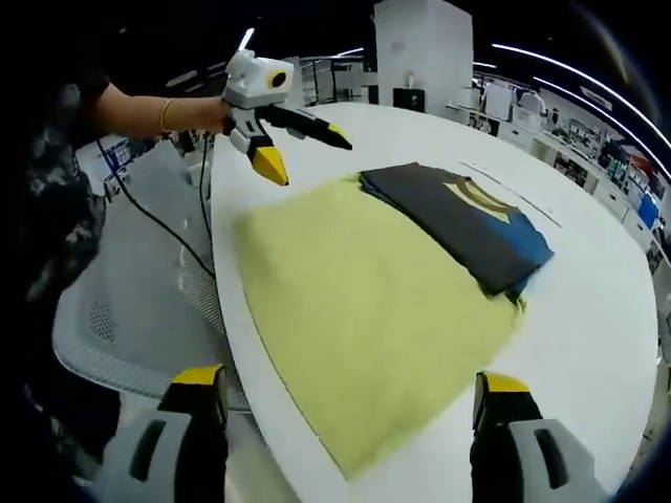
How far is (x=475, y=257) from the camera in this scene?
0.780ft

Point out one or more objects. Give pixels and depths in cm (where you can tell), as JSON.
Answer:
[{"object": "cable", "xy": [158, 222]}, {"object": "white mesh chair", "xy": [126, 304]}, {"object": "round white table", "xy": [587, 346]}, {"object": "folded garment", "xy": [462, 222], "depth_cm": 28.4}, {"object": "yellow template", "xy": [363, 299], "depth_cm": 21.5}]

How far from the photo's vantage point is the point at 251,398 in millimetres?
154

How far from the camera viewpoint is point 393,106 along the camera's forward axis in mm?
2174

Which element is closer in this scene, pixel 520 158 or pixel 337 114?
pixel 520 158

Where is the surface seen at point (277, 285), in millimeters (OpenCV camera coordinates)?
(-75, 16, 233)

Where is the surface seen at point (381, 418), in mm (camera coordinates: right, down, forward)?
(26, 113, 141)

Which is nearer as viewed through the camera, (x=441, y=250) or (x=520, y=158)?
(x=441, y=250)

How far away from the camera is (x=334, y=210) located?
318 mm

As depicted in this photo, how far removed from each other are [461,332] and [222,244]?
1.075 feet

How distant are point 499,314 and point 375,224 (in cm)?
19.0

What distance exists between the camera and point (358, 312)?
0.674 feet

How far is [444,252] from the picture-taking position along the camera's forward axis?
0.251 metres

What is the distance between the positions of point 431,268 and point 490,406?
0.184 meters

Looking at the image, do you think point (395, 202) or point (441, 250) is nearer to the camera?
point (441, 250)

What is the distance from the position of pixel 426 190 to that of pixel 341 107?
1380 mm

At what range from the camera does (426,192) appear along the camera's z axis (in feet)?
1.117

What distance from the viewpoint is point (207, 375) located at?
0.271ft
